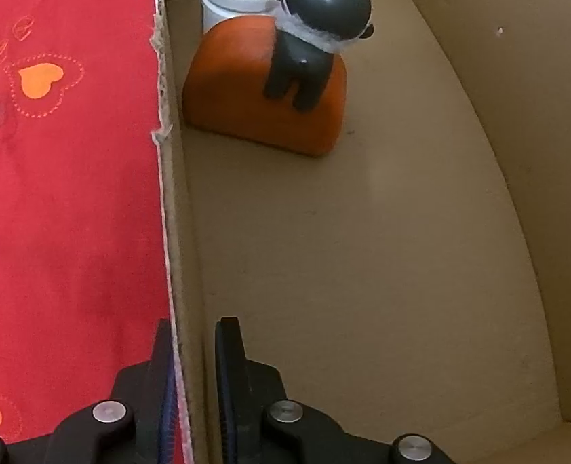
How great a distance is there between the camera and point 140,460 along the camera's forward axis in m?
0.066

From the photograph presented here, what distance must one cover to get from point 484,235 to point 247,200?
0.129 meters

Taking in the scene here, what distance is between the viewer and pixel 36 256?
176mm

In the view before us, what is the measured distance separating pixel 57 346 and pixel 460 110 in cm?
25.1

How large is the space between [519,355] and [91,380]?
216 mm

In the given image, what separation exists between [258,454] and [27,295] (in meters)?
0.152

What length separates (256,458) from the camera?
7.0 centimetres

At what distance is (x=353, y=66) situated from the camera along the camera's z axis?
0.222 meters

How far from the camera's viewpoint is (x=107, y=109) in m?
0.213

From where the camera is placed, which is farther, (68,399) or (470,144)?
(470,144)

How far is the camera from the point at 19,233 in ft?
0.584

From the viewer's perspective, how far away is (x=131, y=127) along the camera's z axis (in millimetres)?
211

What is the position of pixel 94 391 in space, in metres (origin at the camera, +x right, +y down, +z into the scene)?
(-0.081, 0.071, 0.159)

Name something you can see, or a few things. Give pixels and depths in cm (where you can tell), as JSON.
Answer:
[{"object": "cardboard box", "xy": [505, 93]}, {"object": "red cloth", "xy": [11, 209], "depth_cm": 18.2}]

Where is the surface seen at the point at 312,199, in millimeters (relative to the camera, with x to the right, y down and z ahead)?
(13, -15, 196)

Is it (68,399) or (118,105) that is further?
(118,105)

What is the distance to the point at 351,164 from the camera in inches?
8.00
